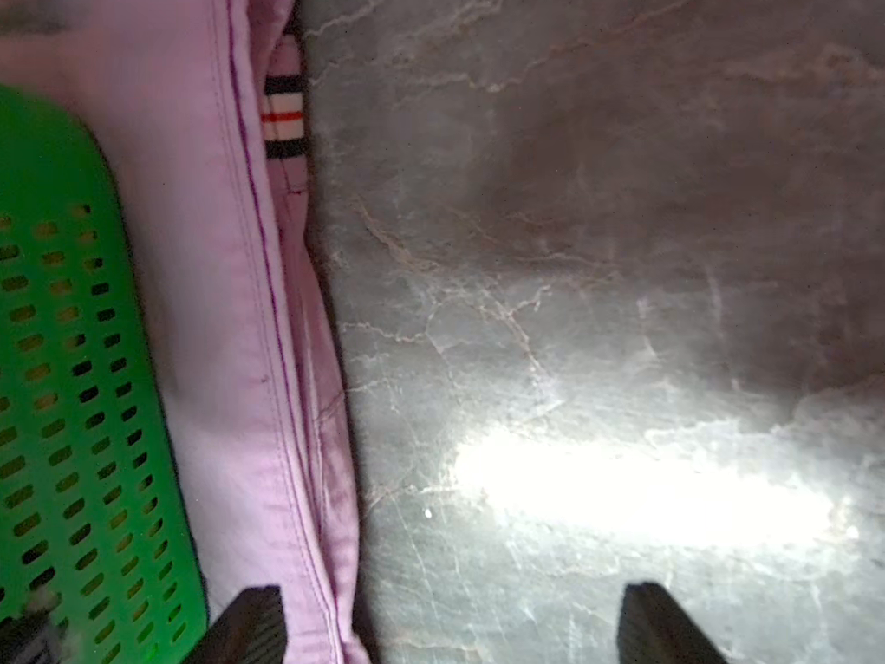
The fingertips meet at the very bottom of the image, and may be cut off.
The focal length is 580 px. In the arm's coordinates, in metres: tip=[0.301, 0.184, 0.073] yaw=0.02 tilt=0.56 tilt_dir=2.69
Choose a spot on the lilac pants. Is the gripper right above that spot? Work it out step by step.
Lilac pants: at (197, 186)
Where the gripper would land: (569, 455)
Gap right in the picture ≈ -0.091 m
Gap up in the picture ≈ 0.062 m
Picture right, in the arm's axes = (cos(yaw), sin(yaw)) = (cos(0.02), sin(0.02)) = (1.000, 0.020)
Picture up, in the arm's axes = (-sin(yaw), cos(yaw)) = (-0.020, 1.000)
Move = gap right · picture right + gap up · picture up = -0.091 · (1.000, 0.020) + 0.062 · (-0.020, 1.000) = (-0.092, 0.060) m
New position = tip + move = (0.301, 0.184) + (-0.092, 0.060) = (0.209, 0.244) m
Distance to move = √((-0.092)² + 0.060²) = 0.110 m
Lined up (within 0.02 m)? 0.110 ≥ 0.02, so no
